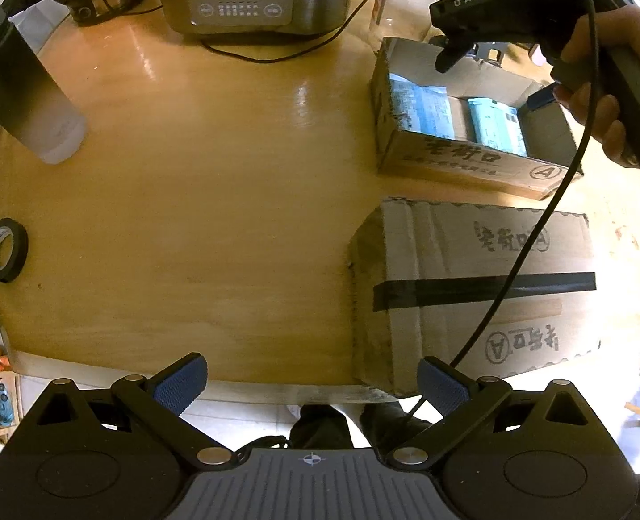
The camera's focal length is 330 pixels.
which nearer point x=339, y=272 or point x=472, y=267 = point x=472, y=267
point x=378, y=197 compared to point x=196, y=336, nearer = point x=196, y=336
measured depth of point x=527, y=245 (cm) = 22.9
distance from camera to point x=260, y=280 (cm) = 28.5
depth of point x=216, y=386 (cm) = 26.0
